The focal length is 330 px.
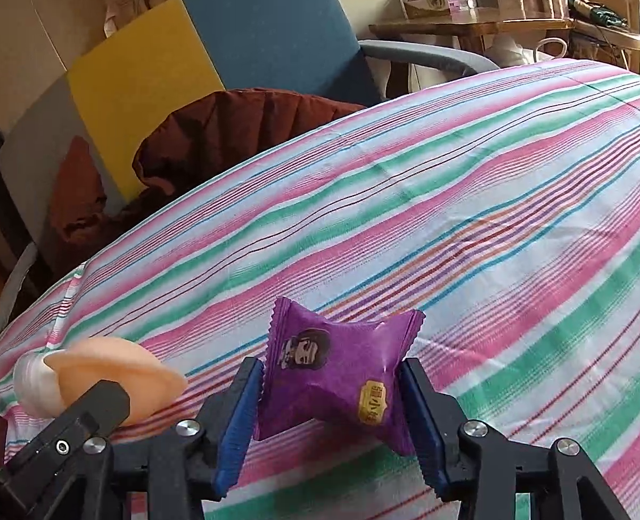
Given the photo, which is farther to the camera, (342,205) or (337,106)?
(337,106)

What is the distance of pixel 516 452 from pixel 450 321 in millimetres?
75

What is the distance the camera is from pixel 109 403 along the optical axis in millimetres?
100

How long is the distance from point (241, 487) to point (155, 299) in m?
0.154

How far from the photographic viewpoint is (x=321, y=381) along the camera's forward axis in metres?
0.098

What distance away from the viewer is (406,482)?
93mm

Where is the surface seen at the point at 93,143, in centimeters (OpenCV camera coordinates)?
(-60.2, -31.9, 67.9)

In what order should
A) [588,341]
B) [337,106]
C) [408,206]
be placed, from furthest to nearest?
1. [337,106]
2. [408,206]
3. [588,341]

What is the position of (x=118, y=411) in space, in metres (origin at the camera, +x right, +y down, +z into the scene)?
(-0.081, 0.058, 0.102)

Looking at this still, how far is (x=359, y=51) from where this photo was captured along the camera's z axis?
2.446 ft

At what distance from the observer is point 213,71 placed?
68.7cm

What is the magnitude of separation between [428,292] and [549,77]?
0.386m

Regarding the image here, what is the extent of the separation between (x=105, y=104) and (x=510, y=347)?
3.096 ft

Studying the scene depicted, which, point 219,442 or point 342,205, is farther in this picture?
point 342,205

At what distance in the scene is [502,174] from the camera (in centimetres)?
19.3

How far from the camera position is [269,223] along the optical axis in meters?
0.236

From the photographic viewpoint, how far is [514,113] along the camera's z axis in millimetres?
249

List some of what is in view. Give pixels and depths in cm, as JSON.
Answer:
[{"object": "dark red jacket", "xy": [237, 125], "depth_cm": 44.5}, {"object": "wooden table", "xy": [481, 21], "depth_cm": 57.8}, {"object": "purple snack packet", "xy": [333, 369], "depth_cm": 10.0}]
